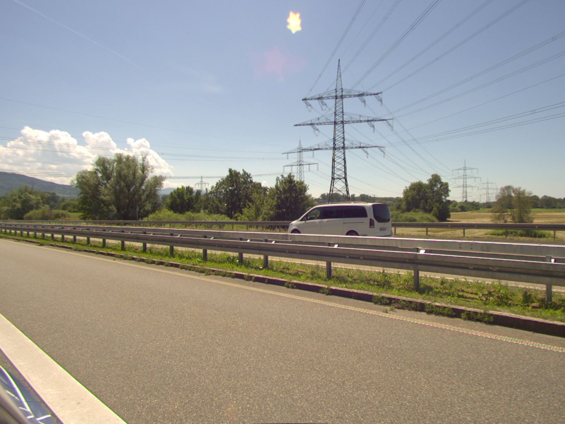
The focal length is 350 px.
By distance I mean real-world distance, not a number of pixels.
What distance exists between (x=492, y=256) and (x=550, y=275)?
1028mm

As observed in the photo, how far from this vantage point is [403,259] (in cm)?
619

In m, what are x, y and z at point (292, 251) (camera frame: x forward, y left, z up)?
(8.09, -0.24, -0.88)

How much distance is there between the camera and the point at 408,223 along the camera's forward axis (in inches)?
517

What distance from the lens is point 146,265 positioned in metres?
11.0

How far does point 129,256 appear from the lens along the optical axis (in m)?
12.3

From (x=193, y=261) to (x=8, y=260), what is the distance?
784cm

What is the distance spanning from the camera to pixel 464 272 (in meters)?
5.49

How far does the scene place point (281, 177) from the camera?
41686 millimetres

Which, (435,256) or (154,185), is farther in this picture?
(154,185)

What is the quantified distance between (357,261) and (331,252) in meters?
0.66

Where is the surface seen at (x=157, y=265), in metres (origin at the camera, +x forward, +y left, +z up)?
(10.85, 3.79, -1.57)

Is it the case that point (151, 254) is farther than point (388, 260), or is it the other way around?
point (151, 254)

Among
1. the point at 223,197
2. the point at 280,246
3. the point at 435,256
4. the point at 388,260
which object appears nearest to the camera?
the point at 435,256

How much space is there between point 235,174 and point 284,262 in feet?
208

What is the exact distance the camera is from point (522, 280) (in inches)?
195

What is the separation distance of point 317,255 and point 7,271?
8.79m

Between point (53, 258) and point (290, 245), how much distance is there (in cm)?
975

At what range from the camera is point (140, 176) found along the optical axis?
74.2m

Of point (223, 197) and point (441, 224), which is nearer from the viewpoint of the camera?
point (441, 224)

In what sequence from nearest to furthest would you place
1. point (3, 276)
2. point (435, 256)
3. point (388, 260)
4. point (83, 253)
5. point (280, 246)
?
point (435, 256)
point (388, 260)
point (280, 246)
point (3, 276)
point (83, 253)

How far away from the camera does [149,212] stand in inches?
2986

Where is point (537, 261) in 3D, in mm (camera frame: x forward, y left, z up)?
(5266, -3912, -744)
